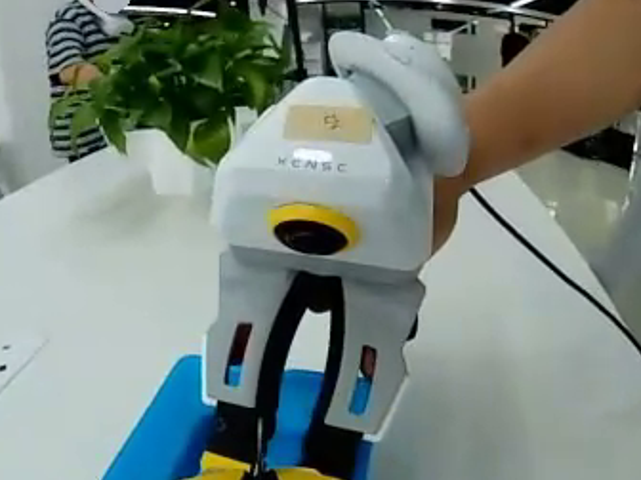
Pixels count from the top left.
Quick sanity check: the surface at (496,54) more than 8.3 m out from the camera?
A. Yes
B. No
B. No
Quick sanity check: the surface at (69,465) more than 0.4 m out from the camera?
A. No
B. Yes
A. No
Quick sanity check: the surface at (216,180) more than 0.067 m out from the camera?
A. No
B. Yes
B. Yes
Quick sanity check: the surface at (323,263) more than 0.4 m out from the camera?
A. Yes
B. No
B. No
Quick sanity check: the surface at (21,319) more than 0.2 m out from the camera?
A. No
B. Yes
B. Yes
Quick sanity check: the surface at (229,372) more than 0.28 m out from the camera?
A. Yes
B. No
B. No
